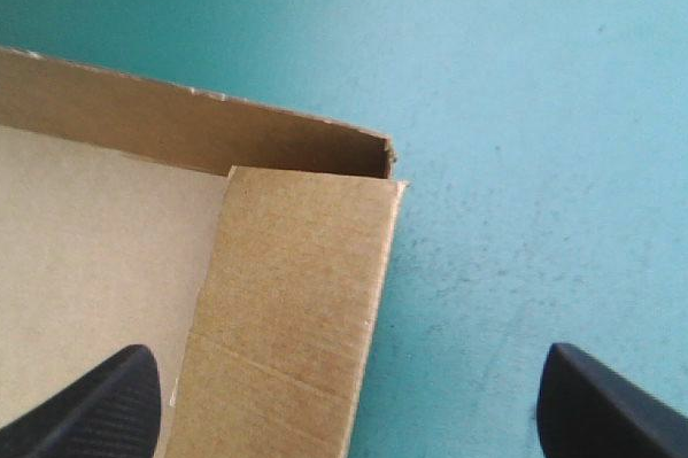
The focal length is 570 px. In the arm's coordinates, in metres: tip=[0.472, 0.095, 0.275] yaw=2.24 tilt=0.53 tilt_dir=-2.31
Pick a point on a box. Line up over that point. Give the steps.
Box: at (136, 218)
Spot straight below the gripper: (372, 348)
Gap right in the picture ≈ -0.139 m
Gap up in the picture ≈ 0.071 m
Picture right, in the arm's axes = (cos(yaw), sin(yaw)) = (cos(2.24), sin(2.24)) = (-0.620, 0.784)
Picture up, in the arm's axes = (-sin(yaw), cos(yaw)) = (-0.784, -0.620)
Move = gap right × picture right + gap up × picture up = -0.139 × (-0.620, 0.784) + 0.071 × (-0.784, -0.620) = (0.031, -0.153) m
New position = tip + move = (0.472, 0.095) + (0.031, -0.153) = (0.503, -0.058) m
Distance to move = √(0.031² + (-0.153)²) = 0.156 m
Lined up to begin with (within 0.02 m)? 0.156 ≥ 0.02, so no
